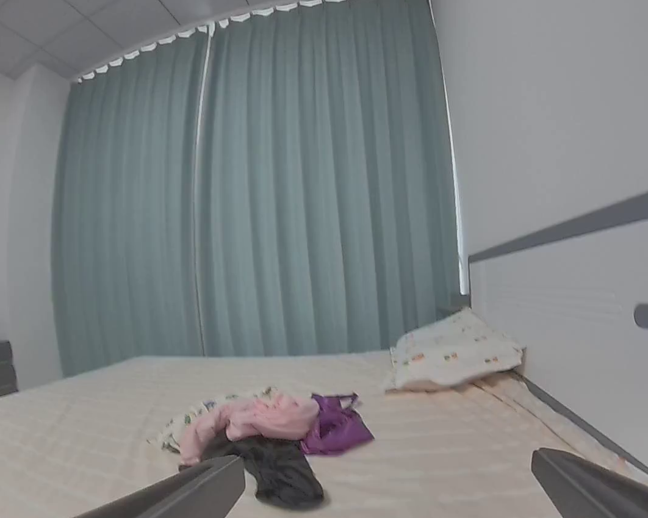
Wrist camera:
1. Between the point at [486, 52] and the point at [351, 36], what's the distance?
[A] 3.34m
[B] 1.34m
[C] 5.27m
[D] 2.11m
B
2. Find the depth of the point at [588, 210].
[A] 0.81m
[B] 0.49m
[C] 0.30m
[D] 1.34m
B
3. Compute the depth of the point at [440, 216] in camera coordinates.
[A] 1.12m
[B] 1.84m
B
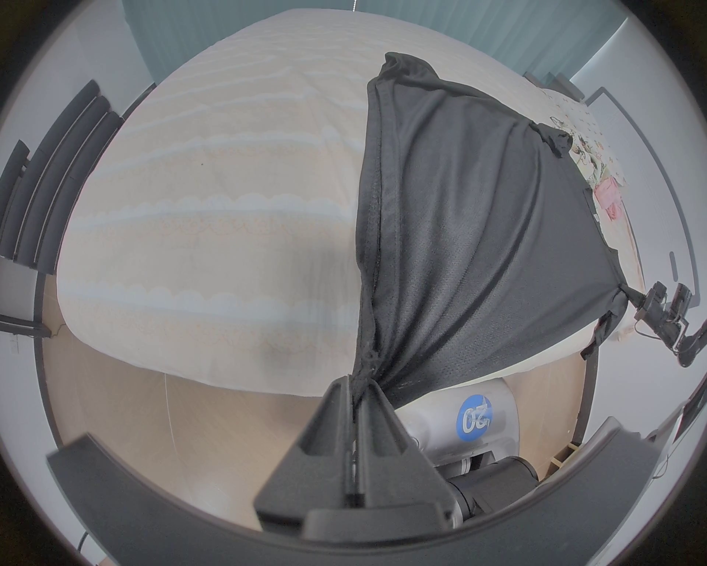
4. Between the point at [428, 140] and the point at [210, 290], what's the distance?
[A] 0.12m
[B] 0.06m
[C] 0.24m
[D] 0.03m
C
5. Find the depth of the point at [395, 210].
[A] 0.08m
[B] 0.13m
B
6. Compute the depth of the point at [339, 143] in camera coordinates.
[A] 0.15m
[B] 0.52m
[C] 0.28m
A
